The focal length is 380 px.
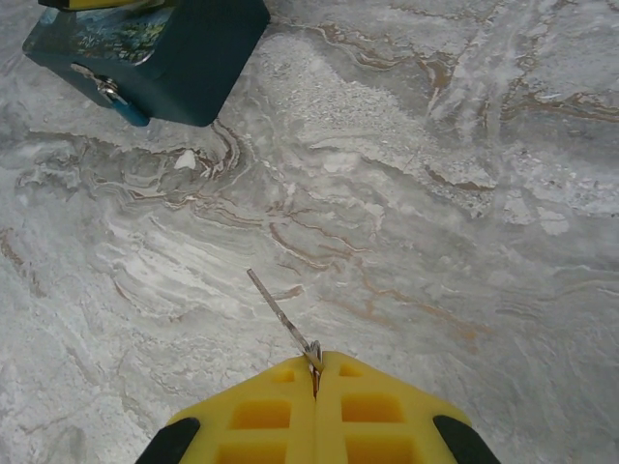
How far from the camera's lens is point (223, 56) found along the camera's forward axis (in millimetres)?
298

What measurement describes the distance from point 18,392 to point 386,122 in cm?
33.4

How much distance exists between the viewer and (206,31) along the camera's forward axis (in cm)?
27.6

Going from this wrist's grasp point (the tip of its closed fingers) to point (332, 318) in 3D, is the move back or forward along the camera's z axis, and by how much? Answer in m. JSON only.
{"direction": "forward", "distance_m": 0.118}

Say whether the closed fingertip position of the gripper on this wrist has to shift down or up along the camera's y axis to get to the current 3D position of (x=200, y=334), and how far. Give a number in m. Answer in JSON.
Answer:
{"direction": "down", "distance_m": 0.030}

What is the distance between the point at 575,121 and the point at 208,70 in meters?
0.247

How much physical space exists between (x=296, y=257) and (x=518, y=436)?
0.468ft

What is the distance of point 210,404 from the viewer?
69 millimetres

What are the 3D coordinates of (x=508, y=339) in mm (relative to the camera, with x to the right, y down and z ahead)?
(92, 51, 176)

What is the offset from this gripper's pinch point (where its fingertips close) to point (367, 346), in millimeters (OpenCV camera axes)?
(28, 25, 106)

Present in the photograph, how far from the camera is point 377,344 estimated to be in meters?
0.198

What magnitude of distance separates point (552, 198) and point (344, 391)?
17.3 centimetres

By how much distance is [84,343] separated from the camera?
0.904 feet

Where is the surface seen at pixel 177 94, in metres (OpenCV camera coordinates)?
(-0.099, -0.101, 0.277)

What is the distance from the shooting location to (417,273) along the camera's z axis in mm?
203

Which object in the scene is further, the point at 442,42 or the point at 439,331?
the point at 442,42

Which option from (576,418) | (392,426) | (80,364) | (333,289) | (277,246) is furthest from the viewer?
(80,364)

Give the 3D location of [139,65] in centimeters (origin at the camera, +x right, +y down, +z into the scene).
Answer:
(-11.4, -11.1, 24.9)

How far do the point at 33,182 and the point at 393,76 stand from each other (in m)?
0.363

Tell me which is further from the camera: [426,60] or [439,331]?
[426,60]

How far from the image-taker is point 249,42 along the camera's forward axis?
0.316 metres

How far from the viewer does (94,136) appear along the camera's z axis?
1.204 feet

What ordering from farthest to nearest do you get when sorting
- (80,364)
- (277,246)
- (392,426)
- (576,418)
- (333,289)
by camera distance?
(80,364), (277,246), (333,289), (576,418), (392,426)

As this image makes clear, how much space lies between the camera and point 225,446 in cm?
5.9

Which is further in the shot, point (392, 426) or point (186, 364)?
point (186, 364)

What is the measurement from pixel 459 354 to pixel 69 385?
0.264 meters

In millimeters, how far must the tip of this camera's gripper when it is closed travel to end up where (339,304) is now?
121
